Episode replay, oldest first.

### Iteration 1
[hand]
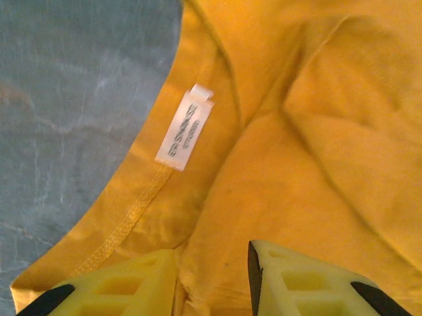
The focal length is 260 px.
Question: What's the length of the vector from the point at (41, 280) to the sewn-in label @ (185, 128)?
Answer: It's about 10.9 centimeters.

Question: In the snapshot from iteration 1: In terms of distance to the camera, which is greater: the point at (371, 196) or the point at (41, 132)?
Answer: The point at (371, 196) is further away.

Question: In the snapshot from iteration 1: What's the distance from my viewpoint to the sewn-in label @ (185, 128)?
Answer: 14.4 centimeters or so.


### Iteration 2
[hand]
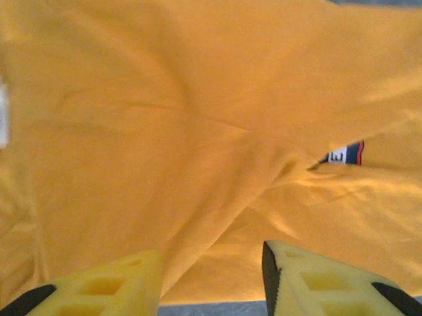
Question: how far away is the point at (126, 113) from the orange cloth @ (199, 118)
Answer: ~5.4 centimeters


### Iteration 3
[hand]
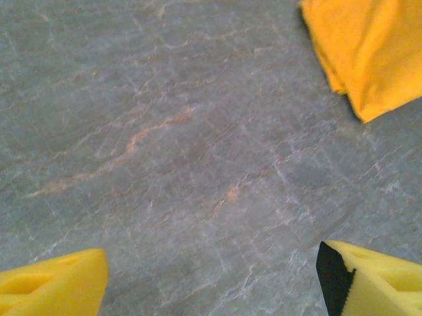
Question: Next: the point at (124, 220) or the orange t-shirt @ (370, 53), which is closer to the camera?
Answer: Looks like the point at (124, 220).

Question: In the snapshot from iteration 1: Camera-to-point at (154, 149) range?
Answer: I'd say 14.1 centimeters.


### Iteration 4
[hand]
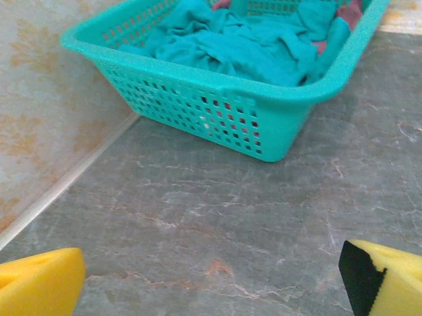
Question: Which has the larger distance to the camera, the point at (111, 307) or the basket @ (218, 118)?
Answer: The basket @ (218, 118) is further.

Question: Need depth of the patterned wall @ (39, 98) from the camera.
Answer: Estimated at 27.6 centimeters.

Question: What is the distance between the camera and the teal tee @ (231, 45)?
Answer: Approximately 28.2 centimeters.

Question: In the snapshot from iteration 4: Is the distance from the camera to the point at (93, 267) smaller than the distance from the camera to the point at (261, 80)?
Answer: yes

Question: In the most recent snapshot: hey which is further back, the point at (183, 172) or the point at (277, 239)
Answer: That's the point at (183, 172).

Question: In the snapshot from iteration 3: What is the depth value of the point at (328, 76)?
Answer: I'd say 36.2 centimeters.

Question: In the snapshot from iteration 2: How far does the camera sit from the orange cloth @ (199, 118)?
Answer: Approximately 20.2 centimeters.

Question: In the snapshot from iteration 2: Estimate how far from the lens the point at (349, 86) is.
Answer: Its depth is about 22.4 centimeters.

